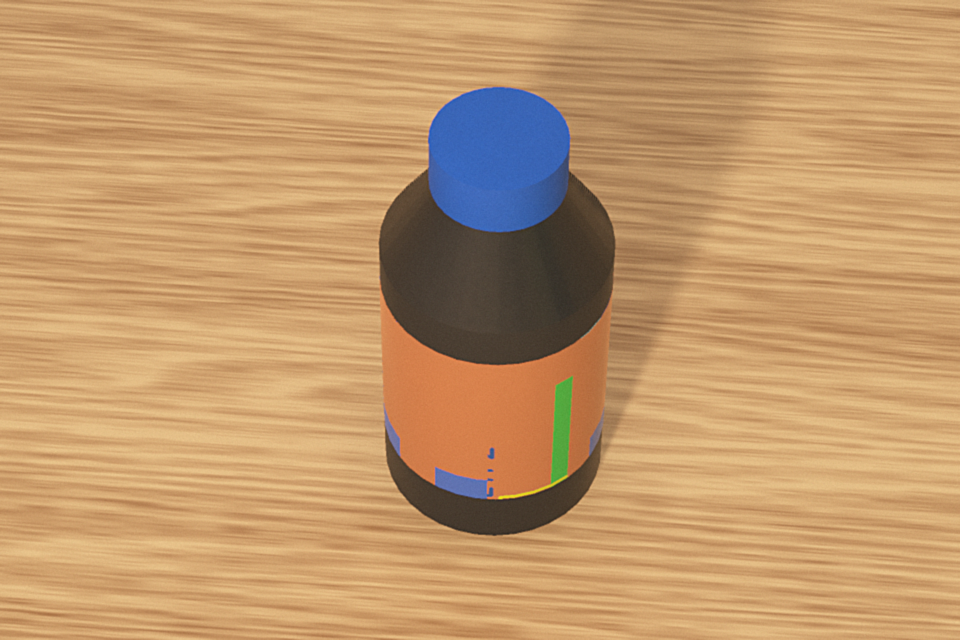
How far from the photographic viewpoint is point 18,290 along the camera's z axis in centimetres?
67.4

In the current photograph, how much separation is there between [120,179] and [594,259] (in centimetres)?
17.3

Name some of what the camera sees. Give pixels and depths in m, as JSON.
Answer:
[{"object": "bottle", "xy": [495, 320], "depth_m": 0.568}]

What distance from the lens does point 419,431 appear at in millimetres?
606

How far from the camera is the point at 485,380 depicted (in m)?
0.581

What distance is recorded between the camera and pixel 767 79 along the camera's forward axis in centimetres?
72.4

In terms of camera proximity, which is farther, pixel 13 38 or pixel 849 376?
pixel 13 38

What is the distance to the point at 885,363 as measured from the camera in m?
0.661

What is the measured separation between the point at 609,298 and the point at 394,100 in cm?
14.9

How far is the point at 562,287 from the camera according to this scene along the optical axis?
1.869ft

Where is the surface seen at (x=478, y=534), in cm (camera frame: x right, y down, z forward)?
(0.0, 5.1, 62.7)

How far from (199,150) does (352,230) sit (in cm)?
5.0

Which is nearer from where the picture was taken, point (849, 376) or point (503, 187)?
point (503, 187)

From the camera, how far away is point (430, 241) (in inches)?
22.38

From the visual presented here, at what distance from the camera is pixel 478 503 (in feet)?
2.026

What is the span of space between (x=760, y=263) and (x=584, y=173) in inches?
2.14

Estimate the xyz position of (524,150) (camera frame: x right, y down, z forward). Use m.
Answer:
(0.009, -0.036, 0.557)
